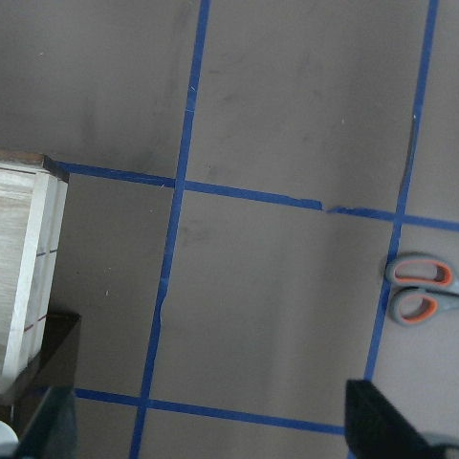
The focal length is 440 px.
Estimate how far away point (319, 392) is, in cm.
48.2
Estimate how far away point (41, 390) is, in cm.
32.8
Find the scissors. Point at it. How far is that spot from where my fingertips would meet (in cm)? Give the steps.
Where the fingertips would meet: at (207, 391), depth: about 16.0 cm
Scissors: at (436, 292), depth: about 47.7 cm
Ahead = object depth - fingertip depth = 47.7 - 16.0 = 31.7 cm
Right of the fingertips: about 27.1 cm
Down from the fingertips: about 0.8 cm
Straight-line distance = sqrt(ahead^2 + right^2 + down^2) = sqrt(31.7^2 + 27.1^2 + 0.8^2) = 41.7 cm
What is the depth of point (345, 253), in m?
0.47
